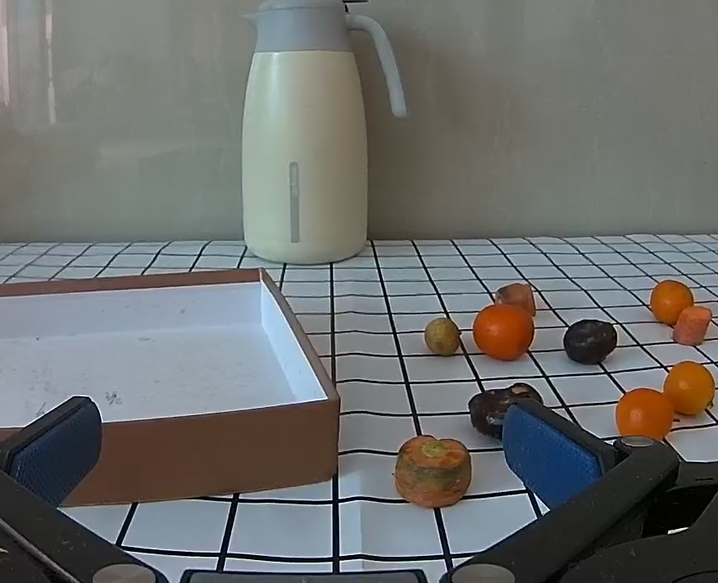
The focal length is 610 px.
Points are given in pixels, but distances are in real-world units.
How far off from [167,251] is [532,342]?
409 mm

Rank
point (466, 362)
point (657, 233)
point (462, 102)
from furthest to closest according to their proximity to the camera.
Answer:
point (657, 233), point (462, 102), point (466, 362)

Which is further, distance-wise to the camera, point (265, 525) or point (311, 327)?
point (311, 327)

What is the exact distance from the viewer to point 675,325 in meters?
0.448

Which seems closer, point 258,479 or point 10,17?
point 258,479

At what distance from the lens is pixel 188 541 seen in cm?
24.6

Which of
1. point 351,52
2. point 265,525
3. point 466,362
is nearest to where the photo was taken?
point 265,525

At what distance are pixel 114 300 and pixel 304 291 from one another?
0.179 metres

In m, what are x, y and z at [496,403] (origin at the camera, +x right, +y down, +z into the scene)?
(0.075, 0.061, 0.327)

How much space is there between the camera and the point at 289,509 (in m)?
0.271

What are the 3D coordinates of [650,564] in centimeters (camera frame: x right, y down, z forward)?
(3.6, 3.3, 6.3)

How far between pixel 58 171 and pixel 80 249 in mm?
118

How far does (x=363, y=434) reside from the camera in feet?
1.099

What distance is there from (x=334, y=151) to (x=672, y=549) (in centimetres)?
56.2

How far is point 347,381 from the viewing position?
39.5 centimetres

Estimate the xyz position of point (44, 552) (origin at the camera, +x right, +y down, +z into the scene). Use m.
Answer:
(-0.038, 0.033, 0.063)

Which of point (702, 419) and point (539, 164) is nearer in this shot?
point (702, 419)

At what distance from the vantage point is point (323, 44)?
22.42 inches

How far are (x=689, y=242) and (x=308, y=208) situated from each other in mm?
502

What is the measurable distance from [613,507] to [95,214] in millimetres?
742

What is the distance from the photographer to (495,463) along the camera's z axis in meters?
0.308

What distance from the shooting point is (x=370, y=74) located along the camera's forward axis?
0.672m

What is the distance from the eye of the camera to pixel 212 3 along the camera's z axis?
0.644m
